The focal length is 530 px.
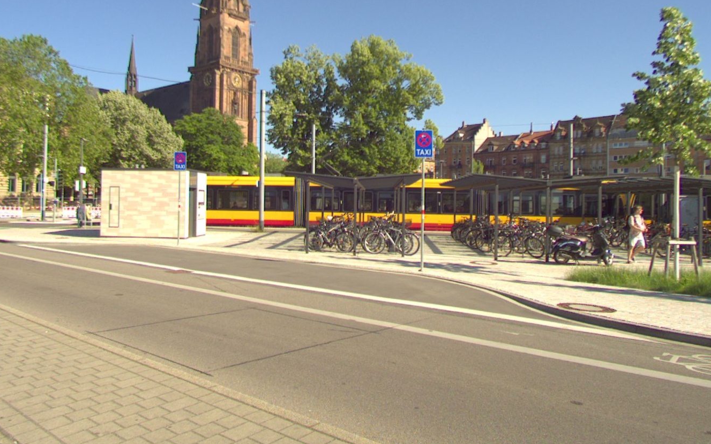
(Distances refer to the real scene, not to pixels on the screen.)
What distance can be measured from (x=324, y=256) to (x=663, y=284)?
29.2 ft

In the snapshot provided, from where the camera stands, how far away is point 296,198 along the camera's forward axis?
33136mm

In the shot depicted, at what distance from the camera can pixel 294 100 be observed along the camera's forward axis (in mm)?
61610

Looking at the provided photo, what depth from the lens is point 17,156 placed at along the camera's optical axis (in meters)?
65.4

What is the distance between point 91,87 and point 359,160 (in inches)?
1388

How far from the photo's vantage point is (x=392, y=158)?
57.9m

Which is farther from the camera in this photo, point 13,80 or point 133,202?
point 13,80

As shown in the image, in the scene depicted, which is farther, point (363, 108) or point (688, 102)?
point (363, 108)

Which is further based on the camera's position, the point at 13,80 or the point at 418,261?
the point at 13,80

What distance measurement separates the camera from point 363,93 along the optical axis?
6227 centimetres

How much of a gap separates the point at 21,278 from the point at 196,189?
13.2 m

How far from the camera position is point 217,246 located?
19804mm

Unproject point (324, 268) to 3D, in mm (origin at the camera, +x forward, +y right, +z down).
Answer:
(13107, -775, 1084)

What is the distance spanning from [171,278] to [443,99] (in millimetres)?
53149

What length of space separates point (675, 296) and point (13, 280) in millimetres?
12054

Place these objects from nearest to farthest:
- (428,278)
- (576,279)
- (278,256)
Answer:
1. (428,278)
2. (576,279)
3. (278,256)

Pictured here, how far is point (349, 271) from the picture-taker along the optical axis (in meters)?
12.7

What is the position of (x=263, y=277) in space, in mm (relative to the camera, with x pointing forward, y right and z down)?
(11392, -1972, 1147)

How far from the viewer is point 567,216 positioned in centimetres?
3240

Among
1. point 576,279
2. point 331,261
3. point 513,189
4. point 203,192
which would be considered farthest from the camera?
point 203,192

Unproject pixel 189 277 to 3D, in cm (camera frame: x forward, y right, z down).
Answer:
(1133, -357, 116)

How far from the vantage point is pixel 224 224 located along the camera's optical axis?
109 ft

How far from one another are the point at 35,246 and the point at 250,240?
8.36 metres
